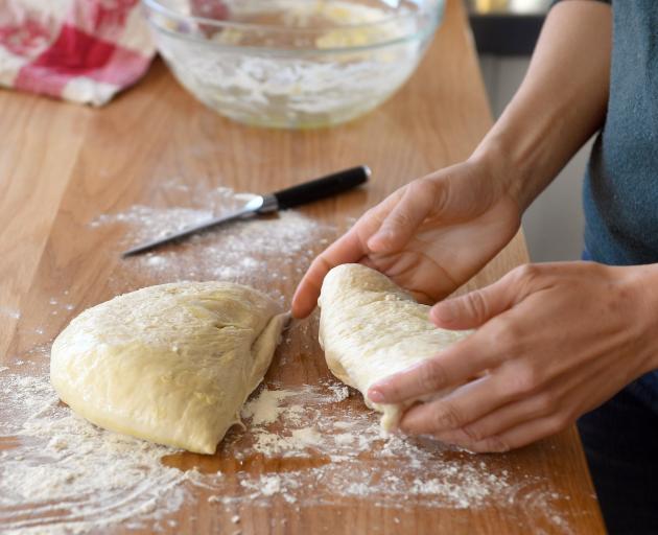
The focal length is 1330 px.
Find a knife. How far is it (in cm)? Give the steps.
Position in the image: (272, 203)
Endpoints: (121, 255), (370, 171)
Apparent span = √((370 - 121)² + (255 - 171)²) = 263 px
Physical span ≈ 21.6 cm
Depth = focal length · physical span / apparent span = 1330 · 21.6 / 263 = 109.2 cm
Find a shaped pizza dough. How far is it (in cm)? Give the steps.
Position in the image: (167, 359)
Endpoints: (54, 385), (278, 336)
Apparent span = √((278 - 54)² + (385 - 336)²) = 229 px
Physical span ≈ 14.9 cm
Depth = focal length · physical span / apparent span = 1330 · 14.9 / 229 = 86.5 cm
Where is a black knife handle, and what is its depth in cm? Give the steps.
Position in the image: (322, 187)
Endpoints: (277, 202), (369, 171)
Apparent span = √((369 - 277)² + (202 - 171)²) = 97 px
Physical span ≈ 8.0 cm
Depth = focal length · physical span / apparent span = 1330 · 8.0 / 97 = 109.7 cm
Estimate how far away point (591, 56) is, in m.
1.06
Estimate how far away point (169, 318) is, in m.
0.90
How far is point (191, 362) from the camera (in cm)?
86.4
